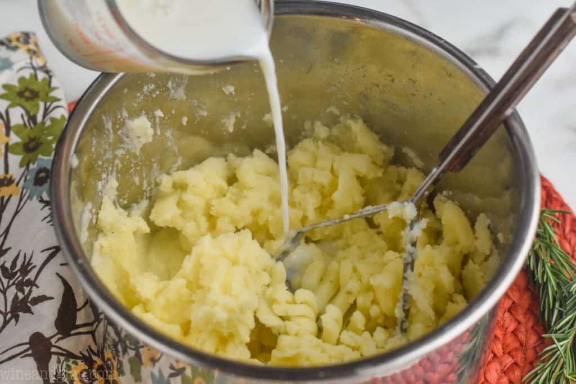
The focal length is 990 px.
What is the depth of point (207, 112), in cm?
51.4
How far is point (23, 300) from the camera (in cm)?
49.0
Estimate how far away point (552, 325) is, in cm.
47.2
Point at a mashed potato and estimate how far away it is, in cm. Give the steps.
Location: (339, 270)
Endpoints: (91, 261), (495, 249)
Span in the image = √((495 − 91)² + (261 − 249)²) = 404 px
Real span ≈ 19.5 cm
Distance = focal length × real span / span in the image = 990 × 19.5 / 404 = 47.8 cm
